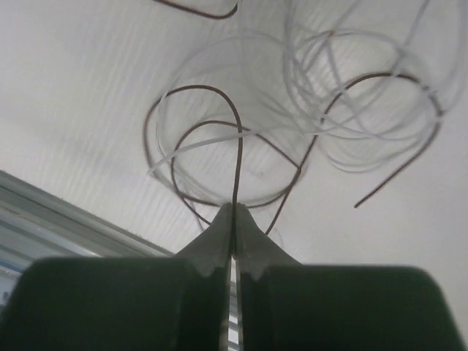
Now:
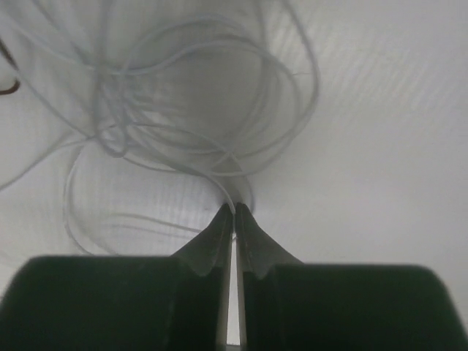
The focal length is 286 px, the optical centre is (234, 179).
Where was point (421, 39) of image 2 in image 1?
out of view
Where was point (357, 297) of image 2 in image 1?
on the gripper
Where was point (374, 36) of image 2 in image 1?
out of view
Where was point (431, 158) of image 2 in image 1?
out of view
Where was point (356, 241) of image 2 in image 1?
[404, 223]
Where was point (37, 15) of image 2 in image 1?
out of view
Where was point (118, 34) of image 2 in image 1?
out of view
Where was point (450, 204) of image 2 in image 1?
out of view
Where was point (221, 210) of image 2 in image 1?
on the gripper
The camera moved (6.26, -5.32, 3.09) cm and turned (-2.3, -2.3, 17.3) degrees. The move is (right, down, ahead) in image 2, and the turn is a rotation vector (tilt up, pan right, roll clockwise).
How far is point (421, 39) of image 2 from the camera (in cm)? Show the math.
In image 1: out of view, so can't triangulate
Depth by eye: about 11.3 cm
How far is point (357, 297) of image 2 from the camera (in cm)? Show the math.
In image 1: it moves with the camera, so can't triangulate
Depth by eye: about 3.1 cm
